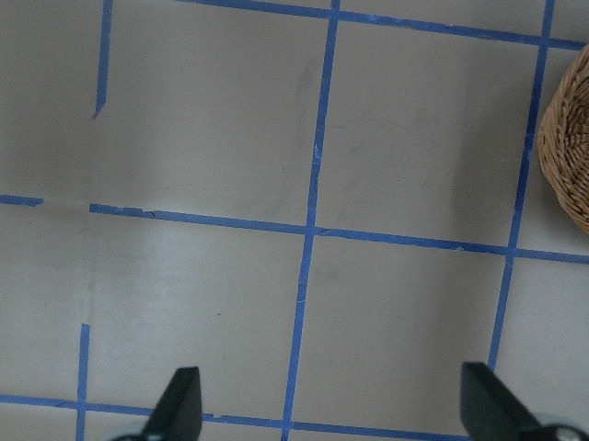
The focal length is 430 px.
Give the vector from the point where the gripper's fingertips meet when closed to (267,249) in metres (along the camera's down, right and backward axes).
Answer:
(-0.023, -0.048, -0.328)

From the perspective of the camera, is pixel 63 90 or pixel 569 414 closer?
pixel 63 90

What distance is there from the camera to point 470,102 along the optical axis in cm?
47.4

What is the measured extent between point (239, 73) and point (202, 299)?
0.259 meters

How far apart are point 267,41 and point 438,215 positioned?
0.272 m

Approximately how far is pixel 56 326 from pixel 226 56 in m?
0.365

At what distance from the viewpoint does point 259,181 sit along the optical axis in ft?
1.569

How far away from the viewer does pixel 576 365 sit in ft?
1.688

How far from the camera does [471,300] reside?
50.2 cm

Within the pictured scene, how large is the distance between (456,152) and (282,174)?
0.652ft

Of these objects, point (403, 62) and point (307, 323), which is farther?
point (307, 323)

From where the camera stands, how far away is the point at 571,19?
46.6 cm

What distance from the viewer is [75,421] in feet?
1.660

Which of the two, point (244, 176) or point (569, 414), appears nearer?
point (244, 176)

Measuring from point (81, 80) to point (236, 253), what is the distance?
0.252m

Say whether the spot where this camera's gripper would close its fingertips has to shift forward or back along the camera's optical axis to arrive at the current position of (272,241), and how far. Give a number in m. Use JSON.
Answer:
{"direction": "forward", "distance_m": 0.327}

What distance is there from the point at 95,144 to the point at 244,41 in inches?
7.83

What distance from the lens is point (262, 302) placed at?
0.495 metres

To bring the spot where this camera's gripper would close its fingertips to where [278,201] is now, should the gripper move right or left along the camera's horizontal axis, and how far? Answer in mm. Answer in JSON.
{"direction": "left", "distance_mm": 35}

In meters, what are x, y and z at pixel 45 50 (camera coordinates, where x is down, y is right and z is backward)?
(-0.181, -0.274, -0.455)

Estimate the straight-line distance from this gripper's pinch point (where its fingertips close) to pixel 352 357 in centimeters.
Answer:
36.6

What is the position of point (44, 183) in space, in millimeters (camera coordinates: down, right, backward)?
(-38, -284, -472)

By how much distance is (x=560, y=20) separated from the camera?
46.6cm

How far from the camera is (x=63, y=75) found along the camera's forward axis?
459mm

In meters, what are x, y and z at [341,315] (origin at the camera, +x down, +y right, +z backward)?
(0.115, 0.049, -0.499)
